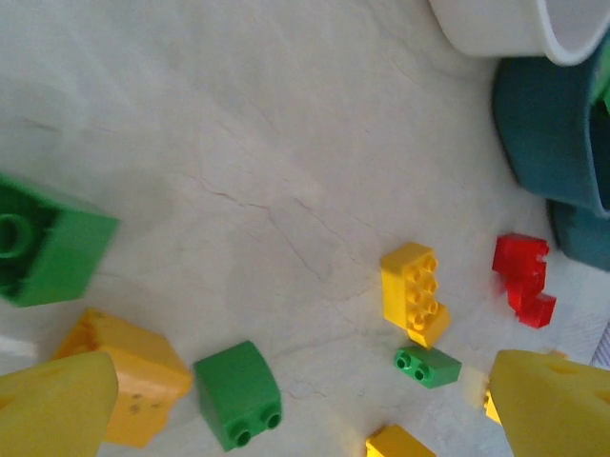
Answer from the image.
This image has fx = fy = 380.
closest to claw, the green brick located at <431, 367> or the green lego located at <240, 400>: the green lego
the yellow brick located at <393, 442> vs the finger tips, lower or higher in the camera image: lower
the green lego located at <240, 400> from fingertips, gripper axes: left 3 cm / down 7 cm / forward 5 cm
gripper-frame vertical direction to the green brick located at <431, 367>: down
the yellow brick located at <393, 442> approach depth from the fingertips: 11 cm
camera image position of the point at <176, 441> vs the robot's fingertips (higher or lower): lower
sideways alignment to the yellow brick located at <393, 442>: right 7 cm
